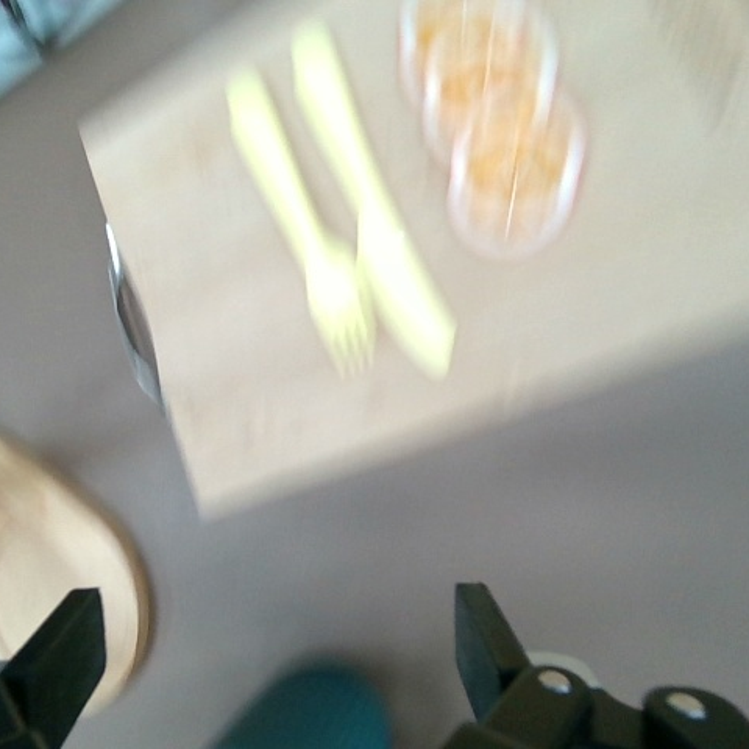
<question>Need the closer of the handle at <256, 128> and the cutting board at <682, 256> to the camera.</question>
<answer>cutting board</answer>
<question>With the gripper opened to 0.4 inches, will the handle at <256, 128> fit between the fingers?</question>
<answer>Nope.</answer>
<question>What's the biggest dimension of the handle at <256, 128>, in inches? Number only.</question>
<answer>4.3</answer>
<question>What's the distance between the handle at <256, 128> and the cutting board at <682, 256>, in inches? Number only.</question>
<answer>8.4</answer>
